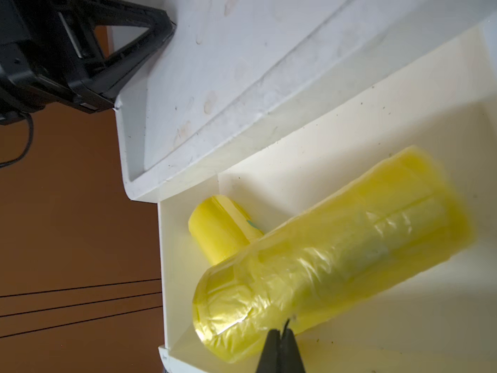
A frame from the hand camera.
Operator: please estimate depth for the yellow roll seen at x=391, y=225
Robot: 10 centimetres
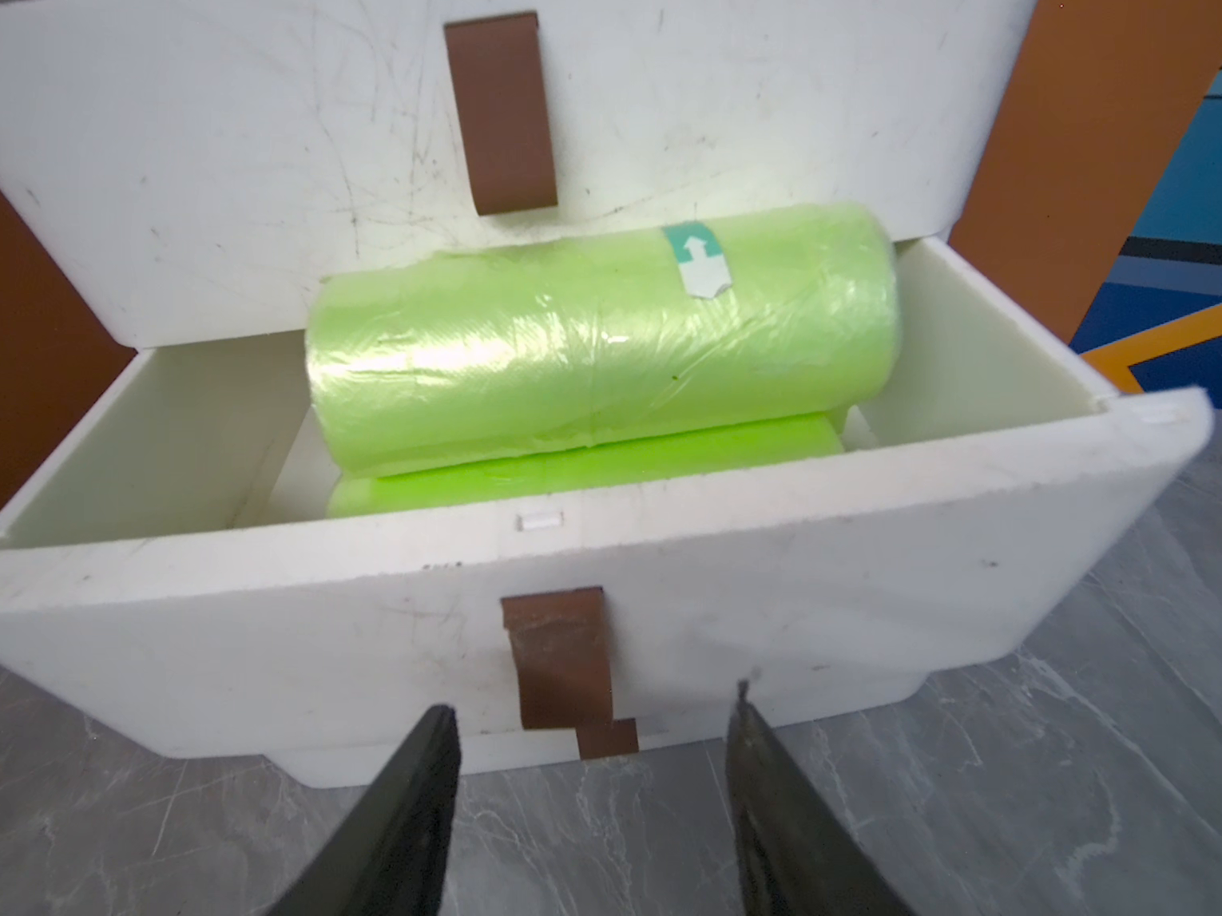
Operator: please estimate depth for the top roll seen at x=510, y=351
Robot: 12 centimetres
